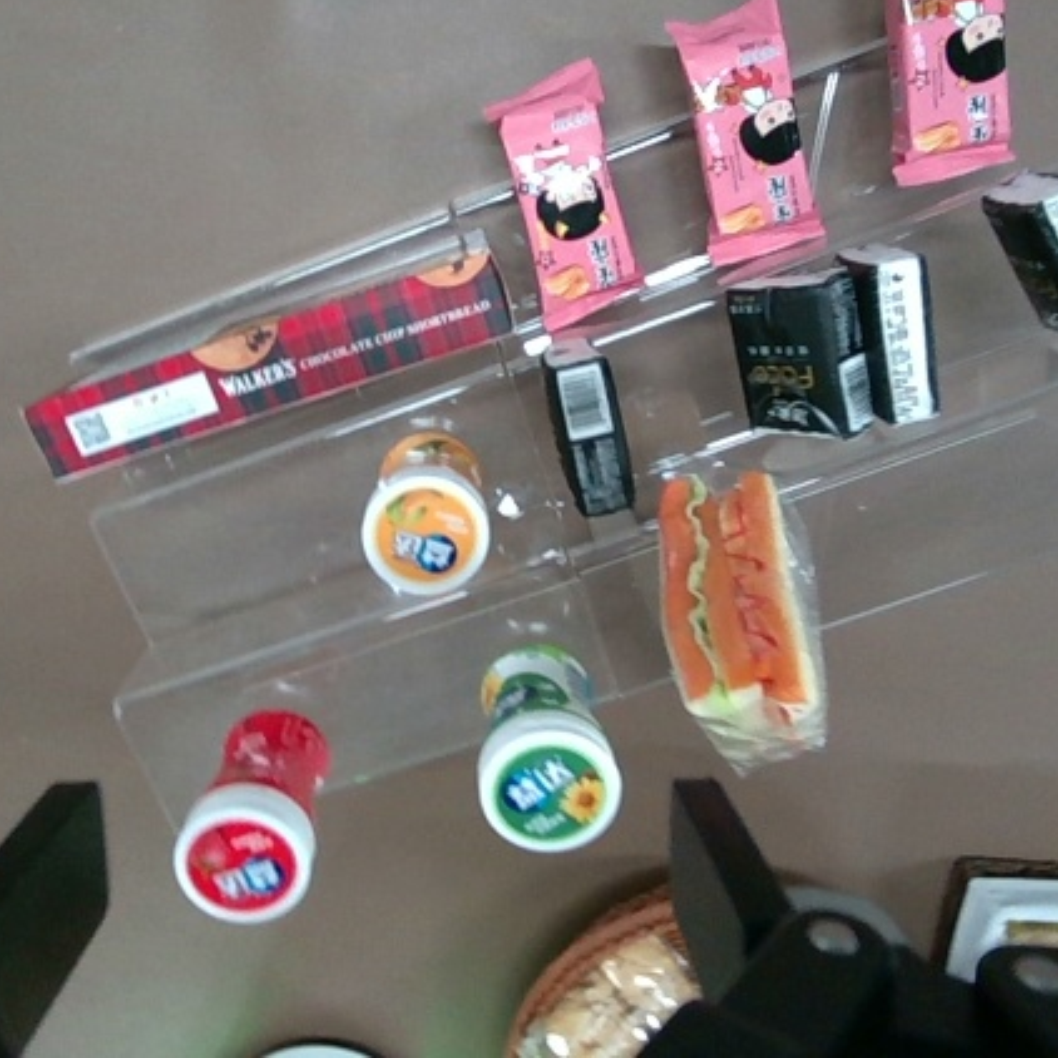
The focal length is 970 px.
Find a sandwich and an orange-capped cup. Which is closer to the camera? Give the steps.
Sandwich: at (740, 615), depth ≈ 36.1 cm
Orange-capped cup: at (427, 527), depth ≈ 41.4 cm
Comparison: 36.1 < 41.4
Closer: sandwich
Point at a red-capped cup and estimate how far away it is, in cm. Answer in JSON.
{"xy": [249, 846], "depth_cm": 38.5}
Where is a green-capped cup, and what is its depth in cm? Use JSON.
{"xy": [547, 770], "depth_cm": 37.4}
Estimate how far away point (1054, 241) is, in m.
0.407
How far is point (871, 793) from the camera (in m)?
0.638
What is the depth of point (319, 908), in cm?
66.5
